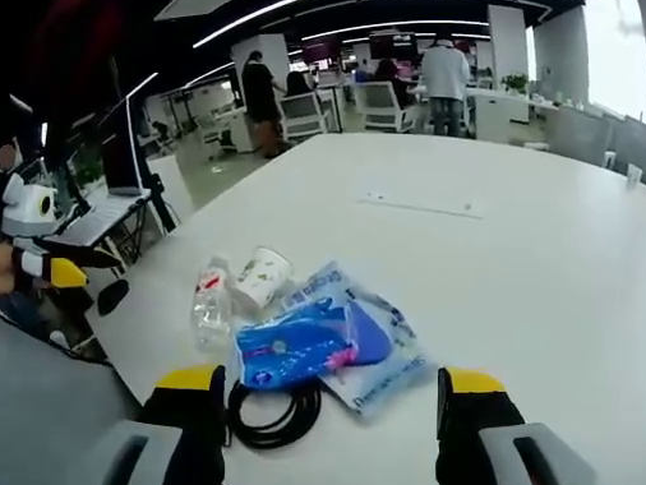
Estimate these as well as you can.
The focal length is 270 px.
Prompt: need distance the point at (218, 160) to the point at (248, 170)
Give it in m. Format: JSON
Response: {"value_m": 1.32}

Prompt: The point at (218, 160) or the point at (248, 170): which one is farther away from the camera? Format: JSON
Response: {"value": "point at (218, 160)"}

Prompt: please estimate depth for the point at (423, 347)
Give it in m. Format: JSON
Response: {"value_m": 0.27}

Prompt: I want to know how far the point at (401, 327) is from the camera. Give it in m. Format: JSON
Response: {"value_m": 0.31}

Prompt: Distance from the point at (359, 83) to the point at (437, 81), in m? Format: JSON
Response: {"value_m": 0.83}

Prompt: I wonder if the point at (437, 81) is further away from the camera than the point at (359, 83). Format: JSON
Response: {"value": false}

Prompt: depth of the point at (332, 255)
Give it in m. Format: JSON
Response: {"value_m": 0.46}

